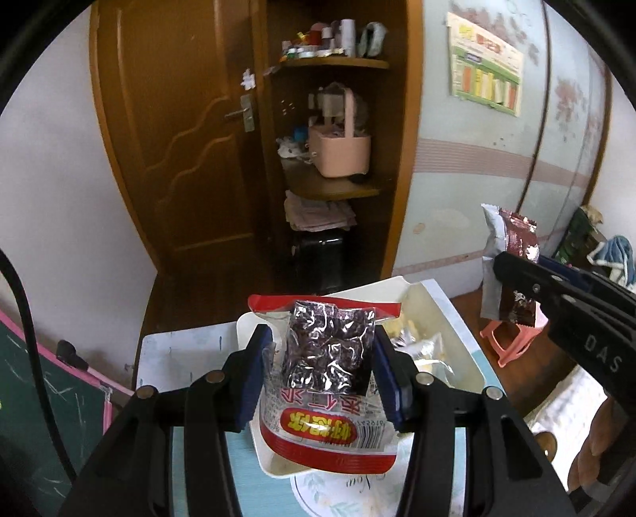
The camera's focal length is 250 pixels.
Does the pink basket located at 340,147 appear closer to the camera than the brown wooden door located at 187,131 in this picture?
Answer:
Yes
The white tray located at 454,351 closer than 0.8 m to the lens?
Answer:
Yes
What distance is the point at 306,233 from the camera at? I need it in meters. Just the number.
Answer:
1.080
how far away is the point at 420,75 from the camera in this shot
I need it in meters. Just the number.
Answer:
0.442
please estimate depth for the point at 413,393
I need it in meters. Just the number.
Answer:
0.067
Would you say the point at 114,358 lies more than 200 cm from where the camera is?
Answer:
No
